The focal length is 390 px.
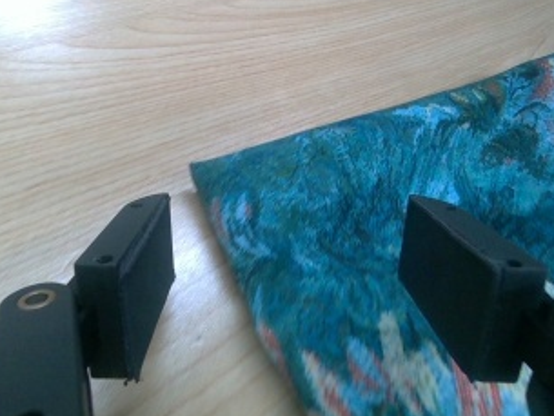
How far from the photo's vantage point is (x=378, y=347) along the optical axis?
11.0 cm

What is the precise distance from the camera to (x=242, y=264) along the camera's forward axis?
116mm

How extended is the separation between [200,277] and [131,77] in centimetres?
8.8

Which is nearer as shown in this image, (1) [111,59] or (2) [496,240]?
(2) [496,240]

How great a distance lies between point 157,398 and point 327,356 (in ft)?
0.154

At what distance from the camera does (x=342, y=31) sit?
0.693 feet

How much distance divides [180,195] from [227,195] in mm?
23

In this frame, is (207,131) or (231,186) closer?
(231,186)

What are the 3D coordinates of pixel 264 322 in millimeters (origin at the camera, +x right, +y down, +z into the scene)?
(-4, 32, 110)

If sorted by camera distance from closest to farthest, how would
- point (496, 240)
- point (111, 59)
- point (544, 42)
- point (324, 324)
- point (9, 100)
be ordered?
point (496, 240) < point (324, 324) < point (9, 100) < point (111, 59) < point (544, 42)

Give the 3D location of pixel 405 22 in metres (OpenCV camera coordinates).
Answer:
(0.075, -0.109, 0.233)

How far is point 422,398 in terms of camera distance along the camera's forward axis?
104mm

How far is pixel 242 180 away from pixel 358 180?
0.128ft

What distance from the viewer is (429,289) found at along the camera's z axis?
9.0 cm

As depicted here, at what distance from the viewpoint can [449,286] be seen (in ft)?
0.272

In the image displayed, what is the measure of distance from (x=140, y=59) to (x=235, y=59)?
0.042 meters

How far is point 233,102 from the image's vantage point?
6.46 inches

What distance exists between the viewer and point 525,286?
0.070 m

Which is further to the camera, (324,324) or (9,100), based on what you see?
(9,100)

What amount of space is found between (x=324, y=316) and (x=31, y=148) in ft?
0.362

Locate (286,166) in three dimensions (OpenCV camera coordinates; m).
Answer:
(0.003, -0.013, 0.126)

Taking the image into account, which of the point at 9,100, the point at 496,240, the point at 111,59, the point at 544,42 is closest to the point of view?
the point at 496,240

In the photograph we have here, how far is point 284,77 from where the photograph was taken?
181mm
